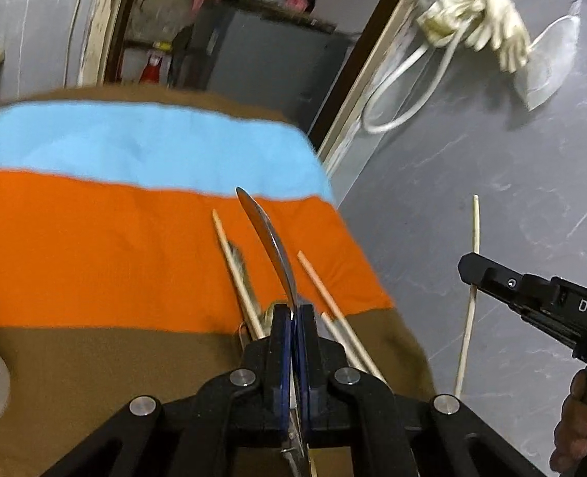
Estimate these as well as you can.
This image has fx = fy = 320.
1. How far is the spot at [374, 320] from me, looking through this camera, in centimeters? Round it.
30 cm.
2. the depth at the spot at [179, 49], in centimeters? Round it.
131 cm.
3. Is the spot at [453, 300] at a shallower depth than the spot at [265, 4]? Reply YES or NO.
YES.
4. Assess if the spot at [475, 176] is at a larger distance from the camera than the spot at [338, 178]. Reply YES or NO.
NO.
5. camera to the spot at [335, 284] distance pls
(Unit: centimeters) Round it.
31 cm.
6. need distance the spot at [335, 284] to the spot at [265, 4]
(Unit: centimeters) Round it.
120 cm.
